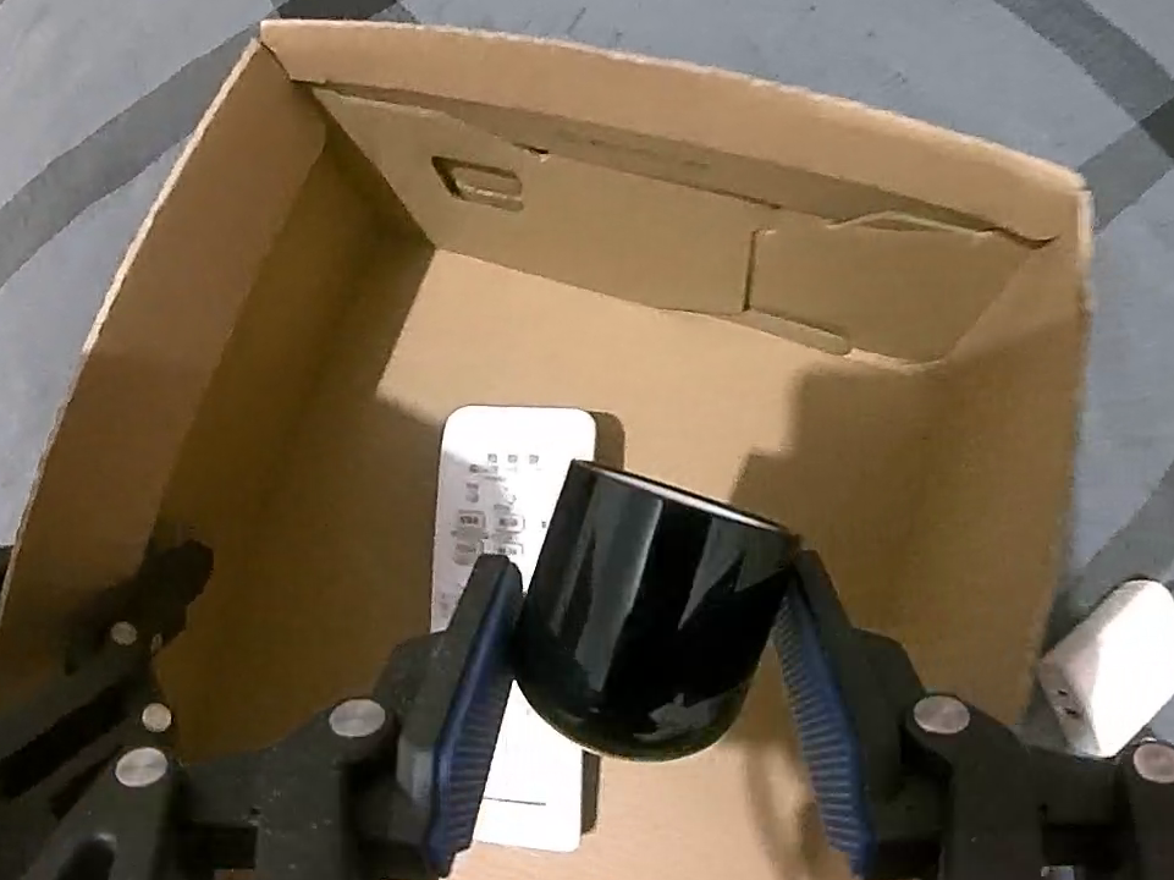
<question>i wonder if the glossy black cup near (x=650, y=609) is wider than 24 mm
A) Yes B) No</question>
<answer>A)</answer>
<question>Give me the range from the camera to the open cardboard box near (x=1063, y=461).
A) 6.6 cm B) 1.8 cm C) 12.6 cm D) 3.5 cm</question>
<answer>C)</answer>
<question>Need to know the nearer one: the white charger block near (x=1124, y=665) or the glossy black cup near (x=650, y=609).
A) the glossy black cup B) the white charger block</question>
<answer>A)</answer>
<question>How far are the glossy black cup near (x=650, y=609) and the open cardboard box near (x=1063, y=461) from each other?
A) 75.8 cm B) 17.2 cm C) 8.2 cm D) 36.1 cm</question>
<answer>C)</answer>
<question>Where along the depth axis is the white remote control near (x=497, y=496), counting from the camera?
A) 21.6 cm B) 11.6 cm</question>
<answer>A)</answer>
